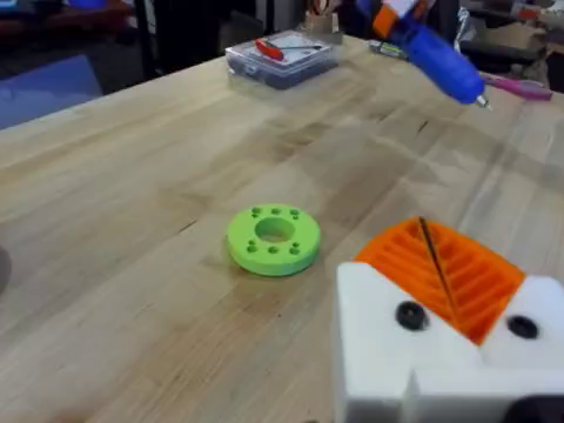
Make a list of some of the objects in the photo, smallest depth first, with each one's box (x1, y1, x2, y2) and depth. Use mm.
- green plastic ring: [227, 203, 321, 276]; 423 mm
- clear plastic box: [226, 31, 337, 89]; 730 mm
- red handled tool: [255, 39, 323, 61]; 745 mm
- pink pen: [484, 76, 552, 101]; 807 mm
- pen holder: [301, 13, 343, 45]; 925 mm

